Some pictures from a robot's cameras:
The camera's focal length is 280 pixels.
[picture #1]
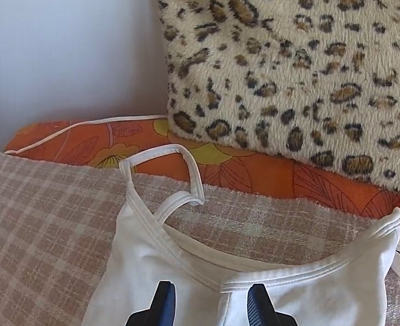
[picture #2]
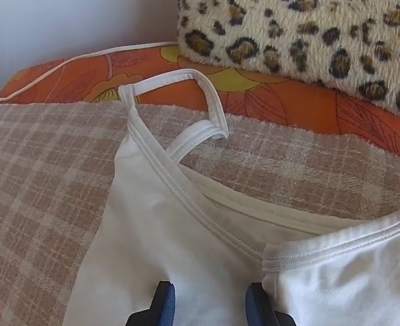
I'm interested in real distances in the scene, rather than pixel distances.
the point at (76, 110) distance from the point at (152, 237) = 167 mm.
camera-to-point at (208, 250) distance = 122 mm.
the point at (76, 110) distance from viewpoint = 238 mm.
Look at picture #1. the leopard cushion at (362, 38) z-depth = 166 mm.
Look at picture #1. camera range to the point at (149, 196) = 243 mm.
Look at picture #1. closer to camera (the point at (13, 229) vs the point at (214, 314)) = The point at (214, 314).
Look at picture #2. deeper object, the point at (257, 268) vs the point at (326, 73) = The point at (326, 73).
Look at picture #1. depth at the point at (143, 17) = 306 mm.
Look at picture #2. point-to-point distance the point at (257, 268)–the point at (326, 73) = 138 mm.
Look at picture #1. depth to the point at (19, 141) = 413 mm.
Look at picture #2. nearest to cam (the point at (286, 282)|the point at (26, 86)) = The point at (286, 282).
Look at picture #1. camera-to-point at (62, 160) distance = 327 mm.
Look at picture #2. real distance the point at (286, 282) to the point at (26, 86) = 382 mm.
